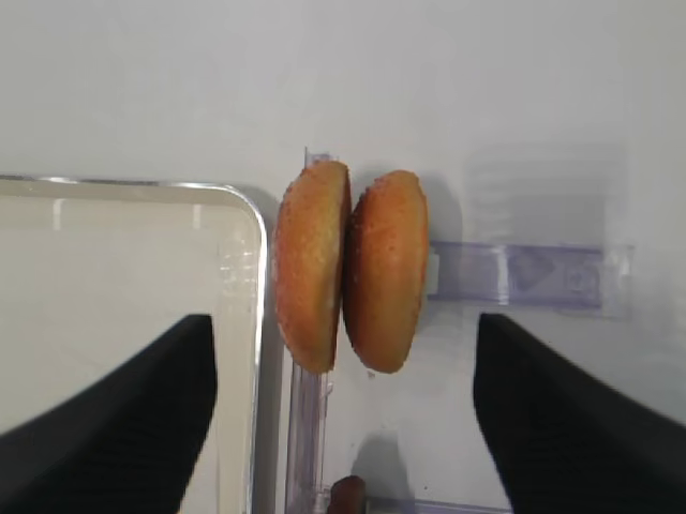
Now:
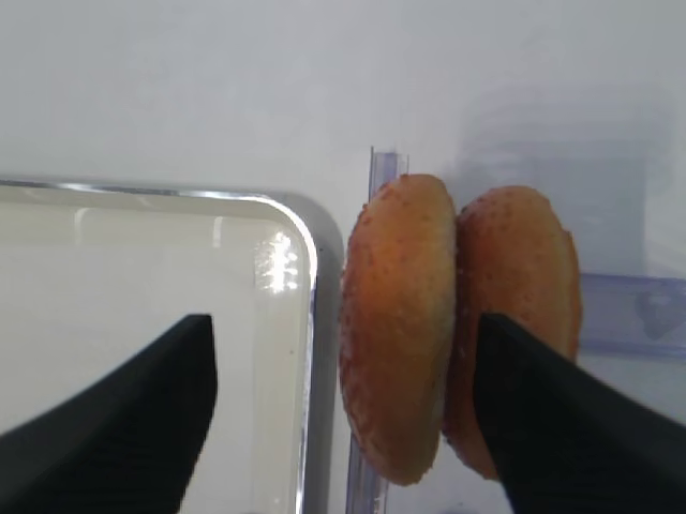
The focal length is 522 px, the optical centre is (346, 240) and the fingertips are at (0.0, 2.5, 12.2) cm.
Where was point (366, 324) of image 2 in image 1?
[285, 252]
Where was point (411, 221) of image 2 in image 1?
[315, 185]
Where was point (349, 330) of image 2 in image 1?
[277, 261]
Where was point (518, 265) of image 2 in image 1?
[388, 216]
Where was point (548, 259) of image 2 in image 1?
[408, 212]
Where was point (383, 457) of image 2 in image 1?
[297, 345]
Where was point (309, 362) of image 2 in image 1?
[260, 314]
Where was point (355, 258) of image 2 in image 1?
[281, 213]
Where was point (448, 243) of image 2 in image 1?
[338, 198]
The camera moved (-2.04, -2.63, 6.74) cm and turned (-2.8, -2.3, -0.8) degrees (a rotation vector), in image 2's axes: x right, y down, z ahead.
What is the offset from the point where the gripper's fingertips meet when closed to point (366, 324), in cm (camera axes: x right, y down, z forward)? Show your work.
Match in image 1: (285, 252)
Lens distortion: small
Corrected for the turn = (285, 252) rotated by (2.8, 2.3, 0.8) degrees = (306, 226)
Parallax in y = 226 - 324 = -98 px
Pixels from centre = 226 - 240 = -14 px
Depth = (focal length × move down - pixels from centre × move ahead) / parallax = (522 × (-2.63) - (-14) × 6.74) / (-98) = (-1372.86 - (-94.36)) / (-98) = -1278.5 / (-98) = 13.0 cm
Right of the camera = (x - centre x) × depth / focal length = (366 - 346) × 13.0 / 522 = 0.5 cm
Down from the camera = (y - centre y) × depth / focal length = (324 - 240) × 13.0 / 522 = 2.1 cm
From the fingertips = (right, down, depth) - fingertips = (0.5, 2.1, 13.0) - (0.0, 2.5, 12.2) = (0.5, -0.4, 0.8) cm
Is that point where the fingertips would close? maybe
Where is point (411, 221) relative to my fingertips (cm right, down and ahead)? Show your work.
Match in image 1: (315, 185)
Lens distortion: small
Corrected for the turn = (315, 185) rotated by (2.8, 2.3, 0.8) degrees = (337, 159)
Parallax in x = 337 - 411 = -74 px
Pixels from centre = 337 - 346 = -9 px
Depth = (focal length × move right - pixels from centre × move ahead) / parallax = (522 × (-2.04) - (-9) × 6.74) / (-74) = (-1064.88 - (-60.66)) / (-74) = -1004.22 / (-74) = 13.6 cm
Right of the camera = (x - centre x) × depth / focal length = (411 - 346) × 13.6 / 522 = 1.7 cm
Down from the camera = (y - centre y) × depth / focal length = (221 - 240) × 13.6 / 522 = -0.5 cm
From the fingertips = (right, down, depth) - fingertips = (1.7, -0.5, 13.6) - (0.0, 2.5, 12.2) = (1.7, -3.0, 1.4) cm
Is that point where the fingertips would close? no
